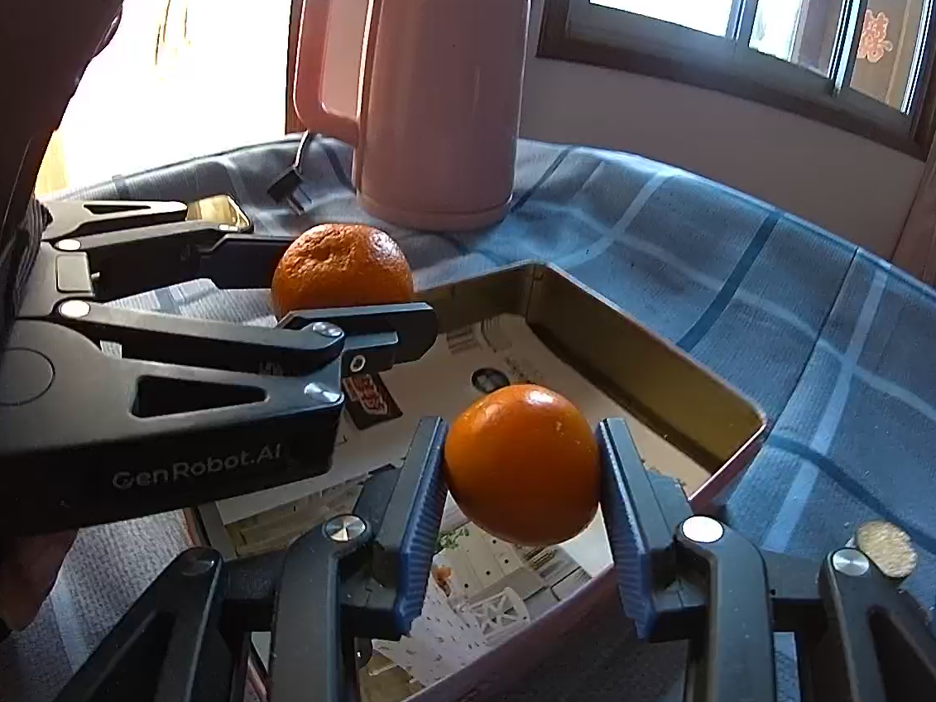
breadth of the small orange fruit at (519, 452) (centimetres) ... 3.3
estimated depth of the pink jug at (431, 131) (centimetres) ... 36.8
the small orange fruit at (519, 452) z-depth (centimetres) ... 9.8
